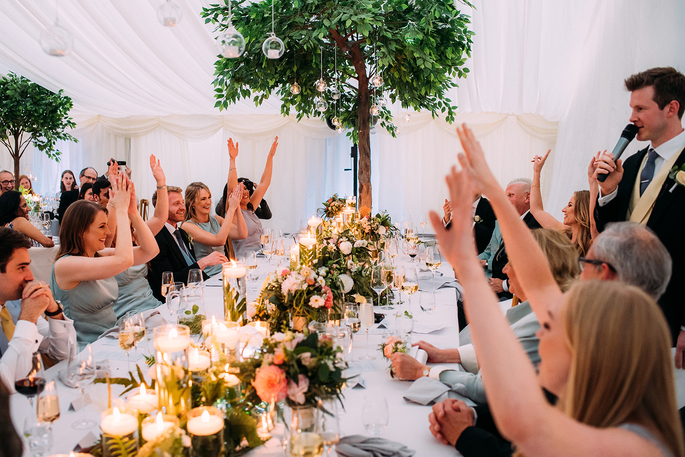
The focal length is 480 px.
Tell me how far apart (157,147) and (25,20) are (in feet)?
13.7

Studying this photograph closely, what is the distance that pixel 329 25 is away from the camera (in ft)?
13.0

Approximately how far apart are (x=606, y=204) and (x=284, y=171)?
733cm

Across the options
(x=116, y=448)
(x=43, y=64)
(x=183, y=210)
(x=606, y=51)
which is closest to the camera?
(x=116, y=448)

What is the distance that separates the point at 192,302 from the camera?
248 cm

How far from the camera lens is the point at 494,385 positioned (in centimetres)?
82

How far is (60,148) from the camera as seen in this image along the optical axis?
34.5 ft

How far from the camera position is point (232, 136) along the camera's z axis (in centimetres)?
948

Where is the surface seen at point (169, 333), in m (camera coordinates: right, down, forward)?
(-0.46, 0.28, 1.27)

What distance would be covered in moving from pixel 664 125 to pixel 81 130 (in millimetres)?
10486

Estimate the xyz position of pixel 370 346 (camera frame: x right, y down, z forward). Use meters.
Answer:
(0.13, 0.55, 2.22)

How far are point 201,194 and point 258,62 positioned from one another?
133cm

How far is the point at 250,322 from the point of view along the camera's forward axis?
2016 mm

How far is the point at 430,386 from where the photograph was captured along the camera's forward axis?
1.73m

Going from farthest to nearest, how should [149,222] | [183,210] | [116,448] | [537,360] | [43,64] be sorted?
1. [43,64]
2. [183,210]
3. [149,222]
4. [537,360]
5. [116,448]

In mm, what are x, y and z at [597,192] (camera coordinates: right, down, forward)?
(1403, -196, 2639)

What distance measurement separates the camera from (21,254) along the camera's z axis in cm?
201

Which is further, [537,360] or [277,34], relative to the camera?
[277,34]

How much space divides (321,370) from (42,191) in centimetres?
1213

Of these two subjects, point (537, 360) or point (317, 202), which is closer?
point (537, 360)

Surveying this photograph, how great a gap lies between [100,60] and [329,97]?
11.6ft

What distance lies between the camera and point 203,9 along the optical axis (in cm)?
439
